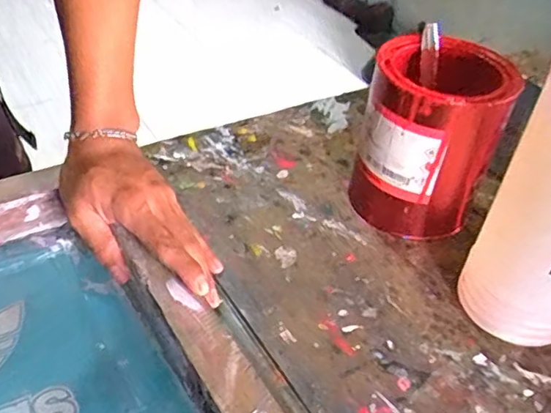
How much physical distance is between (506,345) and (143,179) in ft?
0.95

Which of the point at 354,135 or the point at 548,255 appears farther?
the point at 354,135

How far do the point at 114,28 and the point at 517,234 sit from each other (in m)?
0.32

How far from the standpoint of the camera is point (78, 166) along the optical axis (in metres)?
0.42

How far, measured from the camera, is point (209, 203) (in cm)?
51.5

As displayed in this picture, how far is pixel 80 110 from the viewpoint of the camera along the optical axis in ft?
1.39

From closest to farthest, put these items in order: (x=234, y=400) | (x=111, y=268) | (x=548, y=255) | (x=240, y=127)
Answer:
(x=234, y=400)
(x=548, y=255)
(x=111, y=268)
(x=240, y=127)

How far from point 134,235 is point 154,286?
0.139ft

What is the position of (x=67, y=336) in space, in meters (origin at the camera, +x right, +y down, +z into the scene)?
(-0.143, 0.089, 0.388)

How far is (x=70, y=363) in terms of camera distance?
1.222ft

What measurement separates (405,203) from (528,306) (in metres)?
0.13

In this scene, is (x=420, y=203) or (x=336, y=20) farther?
(x=336, y=20)

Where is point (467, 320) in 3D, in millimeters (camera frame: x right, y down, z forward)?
(145, 86, 435)

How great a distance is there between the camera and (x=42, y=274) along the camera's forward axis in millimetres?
426

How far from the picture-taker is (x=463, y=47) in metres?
0.49

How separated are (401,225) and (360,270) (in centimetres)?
6.3

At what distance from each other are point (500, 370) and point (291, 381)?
15.0 cm

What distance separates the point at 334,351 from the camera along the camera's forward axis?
1.323ft

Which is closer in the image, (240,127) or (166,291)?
(166,291)

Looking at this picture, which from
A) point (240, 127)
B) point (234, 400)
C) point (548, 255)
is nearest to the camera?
point (234, 400)

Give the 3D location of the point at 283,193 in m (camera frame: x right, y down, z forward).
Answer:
(0.008, -0.012, 0.526)

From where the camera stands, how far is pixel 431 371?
0.40m

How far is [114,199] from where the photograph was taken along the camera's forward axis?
1.306 ft
